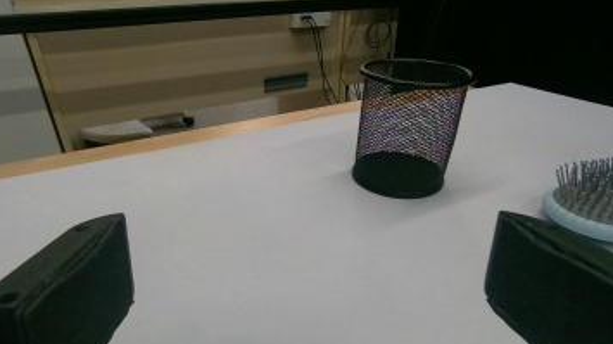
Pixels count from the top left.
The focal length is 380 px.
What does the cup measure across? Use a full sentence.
Side to side, the width of the cup is about 7.6 centimeters.
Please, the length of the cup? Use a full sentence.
In the real world, the longest dimension of the cup is about 12.7 centimeters.
